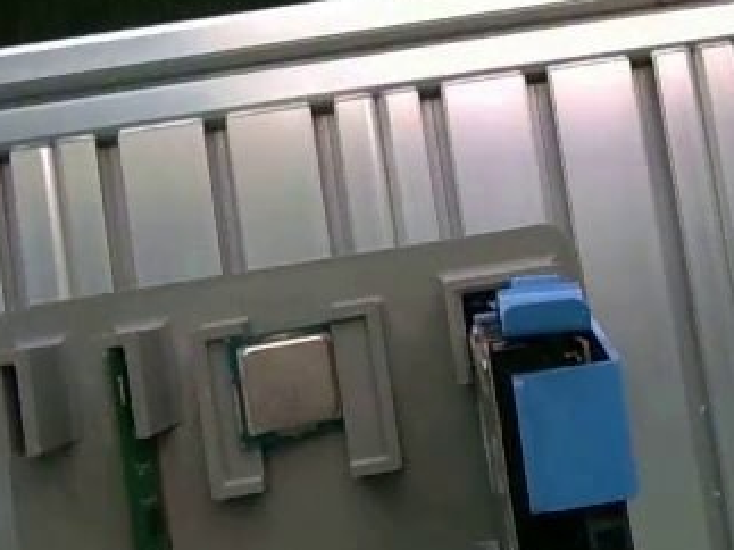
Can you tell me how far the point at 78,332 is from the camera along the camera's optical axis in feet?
1.092

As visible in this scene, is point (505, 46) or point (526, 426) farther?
point (505, 46)

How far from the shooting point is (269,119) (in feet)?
1.094

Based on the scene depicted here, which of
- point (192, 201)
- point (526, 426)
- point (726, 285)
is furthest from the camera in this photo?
point (192, 201)

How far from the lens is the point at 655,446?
317 mm

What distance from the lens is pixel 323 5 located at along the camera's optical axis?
33.0 cm

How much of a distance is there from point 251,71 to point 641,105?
146 millimetres

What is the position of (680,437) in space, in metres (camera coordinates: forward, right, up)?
(0.316, 0.113, -0.059)

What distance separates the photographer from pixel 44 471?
335 mm

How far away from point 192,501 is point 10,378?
73 mm

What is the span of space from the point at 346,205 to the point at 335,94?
0.135ft

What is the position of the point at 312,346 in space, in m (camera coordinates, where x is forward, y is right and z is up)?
(0.317, -0.018, -0.024)

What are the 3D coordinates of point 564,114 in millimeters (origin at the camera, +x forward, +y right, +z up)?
(321, 73, 59)

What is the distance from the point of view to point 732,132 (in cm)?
31.5

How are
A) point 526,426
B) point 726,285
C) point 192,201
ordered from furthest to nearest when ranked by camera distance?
point 192,201 > point 726,285 > point 526,426

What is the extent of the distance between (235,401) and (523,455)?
0.168 m

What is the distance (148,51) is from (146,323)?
0.324 feet

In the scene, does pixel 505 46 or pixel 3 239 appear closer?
pixel 505 46

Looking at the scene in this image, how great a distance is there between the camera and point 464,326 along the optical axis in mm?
297

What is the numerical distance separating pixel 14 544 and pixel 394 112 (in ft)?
0.661

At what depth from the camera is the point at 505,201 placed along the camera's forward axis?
1.060 ft

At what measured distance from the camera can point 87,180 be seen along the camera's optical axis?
34.1 centimetres
